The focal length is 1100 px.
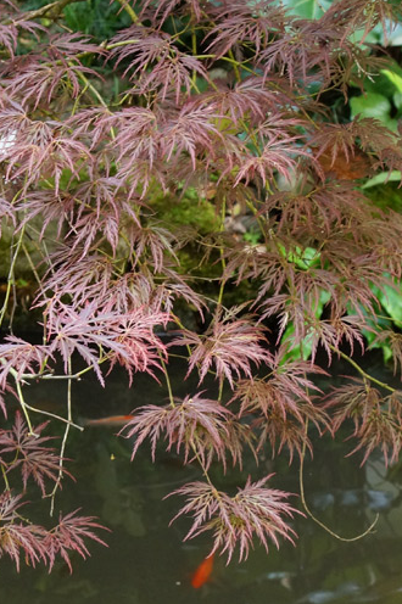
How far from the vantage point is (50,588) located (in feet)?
8.28

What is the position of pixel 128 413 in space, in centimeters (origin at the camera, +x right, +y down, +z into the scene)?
(-23, 35, 339)

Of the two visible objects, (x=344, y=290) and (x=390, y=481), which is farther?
(x=390, y=481)

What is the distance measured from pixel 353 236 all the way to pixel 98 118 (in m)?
0.58

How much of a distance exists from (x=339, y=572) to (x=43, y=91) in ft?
4.44

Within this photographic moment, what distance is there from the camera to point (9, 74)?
2097mm

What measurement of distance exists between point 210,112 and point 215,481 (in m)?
1.38

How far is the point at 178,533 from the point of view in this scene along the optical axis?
2729mm

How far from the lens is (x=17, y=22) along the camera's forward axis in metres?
2.11

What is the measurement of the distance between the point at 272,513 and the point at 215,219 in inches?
76.5

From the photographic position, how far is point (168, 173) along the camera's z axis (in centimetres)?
196

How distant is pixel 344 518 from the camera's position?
2.83 metres

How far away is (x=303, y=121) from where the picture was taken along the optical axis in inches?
81.7

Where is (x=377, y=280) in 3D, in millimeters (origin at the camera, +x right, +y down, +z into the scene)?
(337, -39, 2127)

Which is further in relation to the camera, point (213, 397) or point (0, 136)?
point (213, 397)

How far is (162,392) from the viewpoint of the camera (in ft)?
11.7

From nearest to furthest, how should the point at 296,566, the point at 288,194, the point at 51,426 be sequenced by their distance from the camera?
1. the point at 288,194
2. the point at 296,566
3. the point at 51,426

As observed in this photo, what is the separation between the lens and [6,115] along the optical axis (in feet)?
6.17

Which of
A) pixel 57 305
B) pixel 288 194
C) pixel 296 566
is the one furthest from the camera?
pixel 296 566

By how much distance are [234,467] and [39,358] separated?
136 cm

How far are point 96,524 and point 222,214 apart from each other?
2.37 feet

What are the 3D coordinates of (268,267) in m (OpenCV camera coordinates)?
(0.13, -0.06, 2.06)

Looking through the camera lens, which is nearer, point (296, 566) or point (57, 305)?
point (57, 305)
